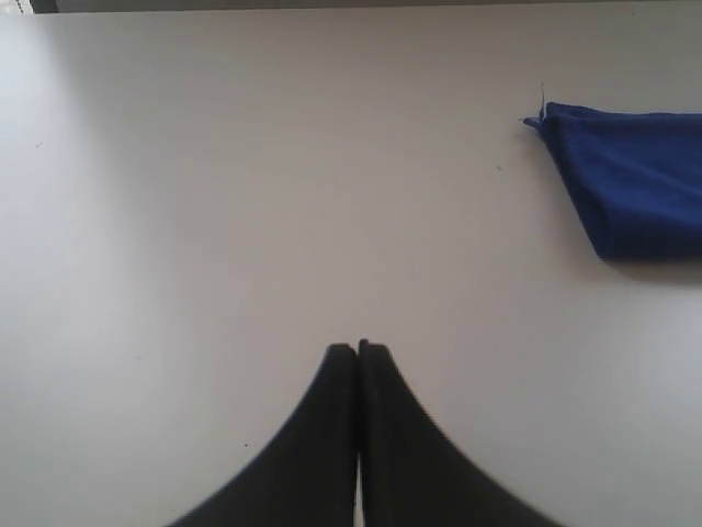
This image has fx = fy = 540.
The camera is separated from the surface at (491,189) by 394 mm.
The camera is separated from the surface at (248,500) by 64 mm.
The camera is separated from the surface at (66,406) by 258 mm.
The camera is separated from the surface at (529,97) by 497 mm.
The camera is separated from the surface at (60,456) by 239 mm.
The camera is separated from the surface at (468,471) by 72 mm.
